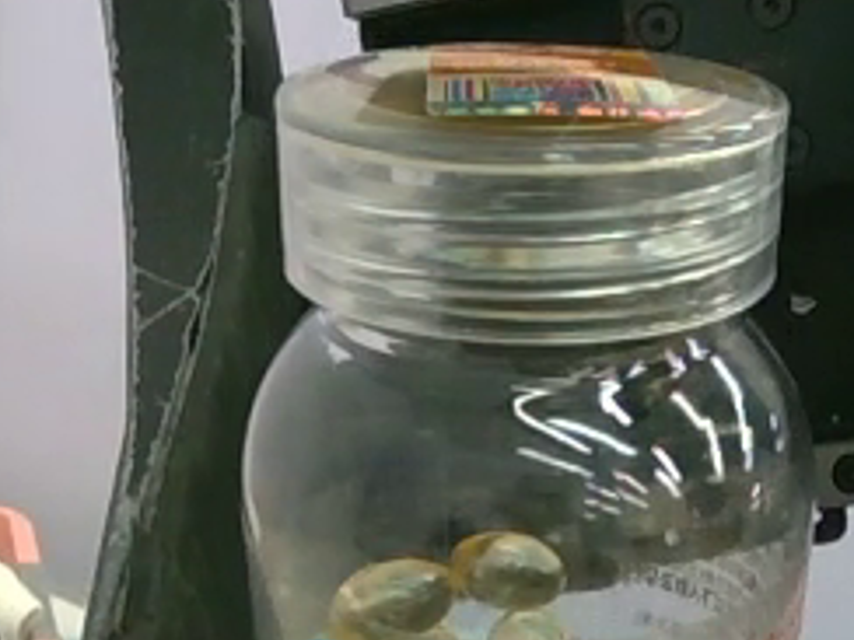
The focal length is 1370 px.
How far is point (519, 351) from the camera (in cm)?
9.7
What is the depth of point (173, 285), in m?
0.16
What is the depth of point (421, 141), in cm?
9.3
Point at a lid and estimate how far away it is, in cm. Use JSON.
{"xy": [481, 194], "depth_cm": 9.3}
